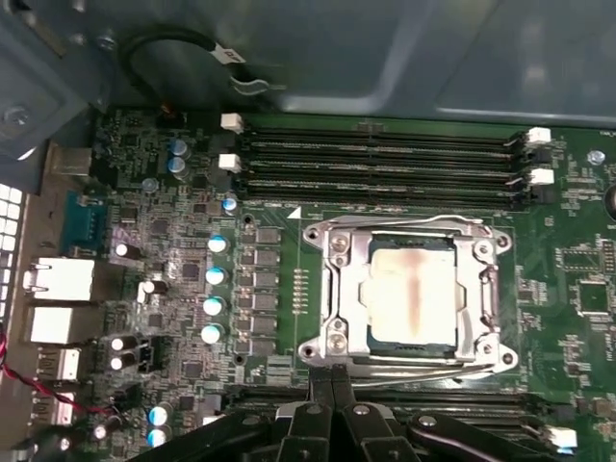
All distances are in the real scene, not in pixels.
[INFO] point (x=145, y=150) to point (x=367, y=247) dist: 12.0 cm.
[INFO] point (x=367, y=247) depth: 18.0 cm.
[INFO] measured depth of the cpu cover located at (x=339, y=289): 17.9 cm.
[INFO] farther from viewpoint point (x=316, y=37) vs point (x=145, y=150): Point (x=145, y=150).
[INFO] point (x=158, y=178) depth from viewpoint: 19.0 cm.
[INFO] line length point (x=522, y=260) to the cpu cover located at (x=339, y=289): 9.3 cm.
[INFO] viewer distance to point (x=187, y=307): 18.0 cm.
